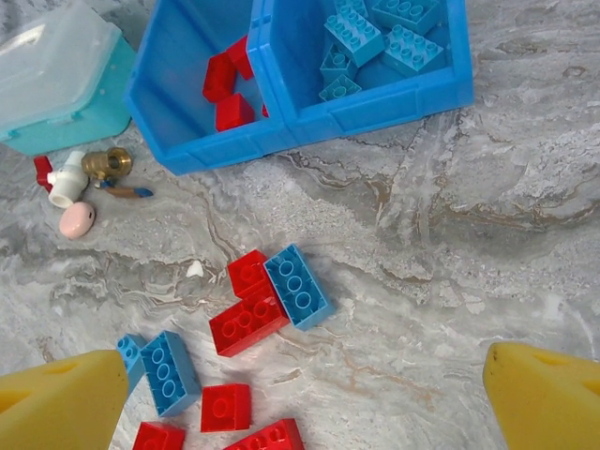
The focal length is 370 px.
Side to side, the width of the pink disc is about 50mm.
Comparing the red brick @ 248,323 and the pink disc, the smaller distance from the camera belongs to the red brick.
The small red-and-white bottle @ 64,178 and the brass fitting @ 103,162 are 70mm apart.
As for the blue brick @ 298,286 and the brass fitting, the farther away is the brass fitting.
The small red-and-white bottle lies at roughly 489mm from the camera.
